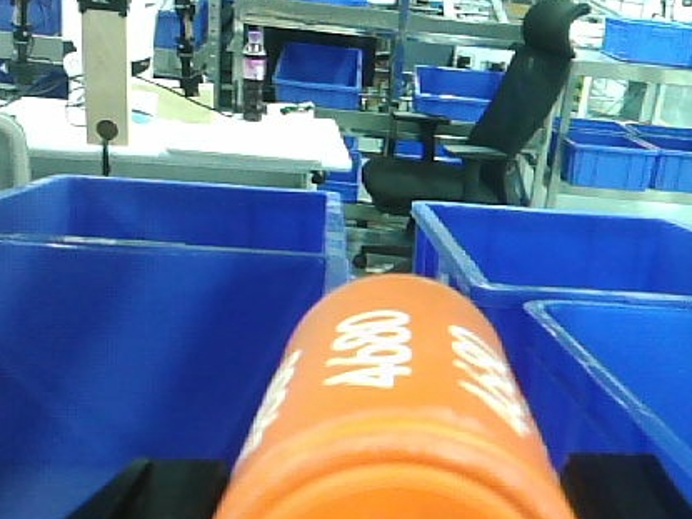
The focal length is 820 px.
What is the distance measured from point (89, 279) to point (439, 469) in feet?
1.787

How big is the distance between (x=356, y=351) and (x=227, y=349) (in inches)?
19.39

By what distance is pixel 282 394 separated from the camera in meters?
0.124

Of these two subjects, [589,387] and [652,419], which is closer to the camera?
[652,419]

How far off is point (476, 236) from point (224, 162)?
33.71 inches

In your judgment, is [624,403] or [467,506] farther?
[624,403]

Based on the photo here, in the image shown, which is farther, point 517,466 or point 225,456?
point 225,456

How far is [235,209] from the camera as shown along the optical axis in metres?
0.961

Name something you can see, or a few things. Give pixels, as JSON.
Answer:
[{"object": "black office chair", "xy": [507, 95]}]

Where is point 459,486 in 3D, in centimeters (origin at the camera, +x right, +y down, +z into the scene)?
(1.3, 2.5, 9.1)

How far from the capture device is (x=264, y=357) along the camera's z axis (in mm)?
601

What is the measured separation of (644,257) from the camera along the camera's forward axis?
101.6cm

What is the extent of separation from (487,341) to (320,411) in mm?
49

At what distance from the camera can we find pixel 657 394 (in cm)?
58.5

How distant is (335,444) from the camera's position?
0.094 meters

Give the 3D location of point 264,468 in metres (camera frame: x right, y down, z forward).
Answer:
(-0.010, 0.025, 0.097)

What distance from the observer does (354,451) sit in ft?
0.304

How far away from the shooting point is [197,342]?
1.980ft
